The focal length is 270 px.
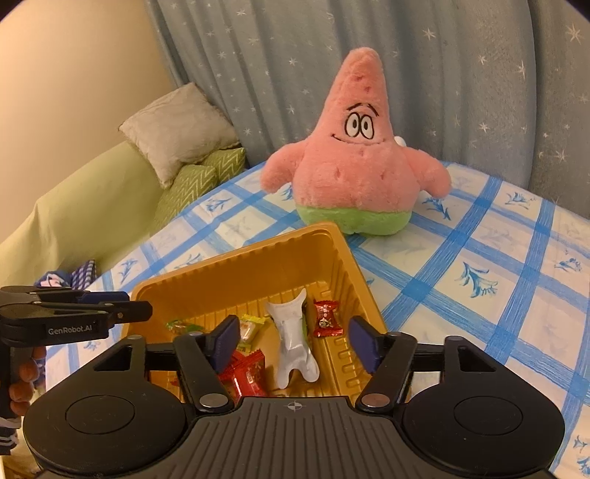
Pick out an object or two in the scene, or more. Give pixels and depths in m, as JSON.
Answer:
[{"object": "white pouch", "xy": [292, 342], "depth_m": 0.258}, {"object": "golden plastic tray", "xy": [236, 265], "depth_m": 0.315}, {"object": "small red candy", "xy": [326, 318], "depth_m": 0.276}, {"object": "green-ended candy", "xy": [181, 325], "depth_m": 0.333}, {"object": "pink star-shaped plush toy", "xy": [353, 165], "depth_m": 0.286}, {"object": "yellow candy", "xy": [249, 328], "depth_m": 0.296}]

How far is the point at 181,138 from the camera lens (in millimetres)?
1031

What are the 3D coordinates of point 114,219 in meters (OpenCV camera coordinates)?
(-0.833, -0.167, 1.074)

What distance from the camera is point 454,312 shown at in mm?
257

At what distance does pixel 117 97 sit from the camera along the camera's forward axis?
1.054m

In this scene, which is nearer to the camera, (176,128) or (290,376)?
(290,376)

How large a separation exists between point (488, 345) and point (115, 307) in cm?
34.3

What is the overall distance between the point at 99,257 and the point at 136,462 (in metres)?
1.385

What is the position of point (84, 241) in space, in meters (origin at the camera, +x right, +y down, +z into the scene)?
(-0.973, -0.064, 1.007)

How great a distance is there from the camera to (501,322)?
22.8 centimetres

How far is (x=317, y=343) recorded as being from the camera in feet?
0.908

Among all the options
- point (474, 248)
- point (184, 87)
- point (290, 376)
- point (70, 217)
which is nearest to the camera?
point (290, 376)

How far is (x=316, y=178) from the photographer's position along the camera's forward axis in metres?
0.310

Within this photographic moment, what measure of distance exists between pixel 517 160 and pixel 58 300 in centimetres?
67.2

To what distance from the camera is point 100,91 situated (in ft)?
3.200

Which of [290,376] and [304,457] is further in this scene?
[290,376]

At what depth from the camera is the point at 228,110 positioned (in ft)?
3.508

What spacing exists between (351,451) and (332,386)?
217 millimetres
